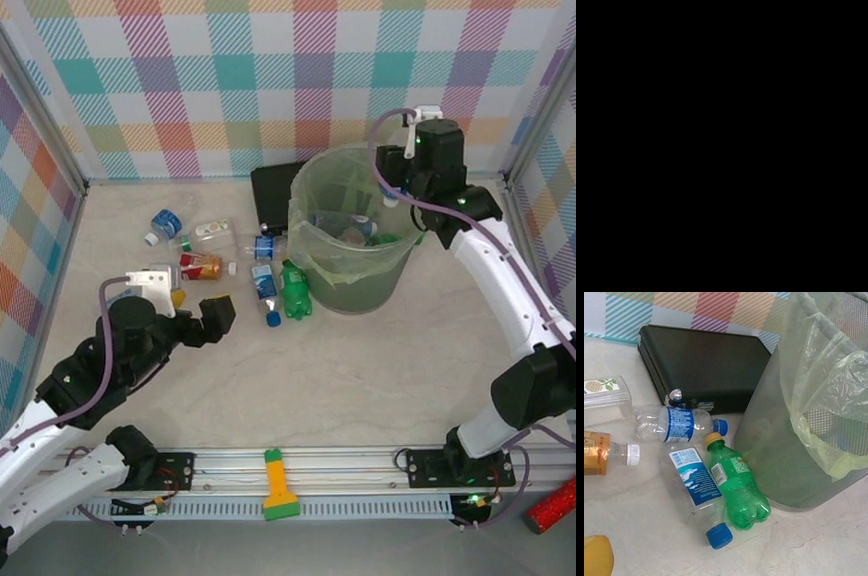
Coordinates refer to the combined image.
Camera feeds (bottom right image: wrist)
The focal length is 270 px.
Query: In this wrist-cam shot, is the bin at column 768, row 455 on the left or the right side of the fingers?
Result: It's right for the bin at column 768, row 455.
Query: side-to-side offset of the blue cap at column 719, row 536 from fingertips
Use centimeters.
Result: It comes to 3.1 cm to the left.
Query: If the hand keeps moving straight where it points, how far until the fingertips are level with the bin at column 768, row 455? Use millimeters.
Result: 278 mm in the pointing direction.
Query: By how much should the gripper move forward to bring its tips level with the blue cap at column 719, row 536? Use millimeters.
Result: Approximately 189 mm.
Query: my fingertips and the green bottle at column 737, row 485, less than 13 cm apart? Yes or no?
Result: No.
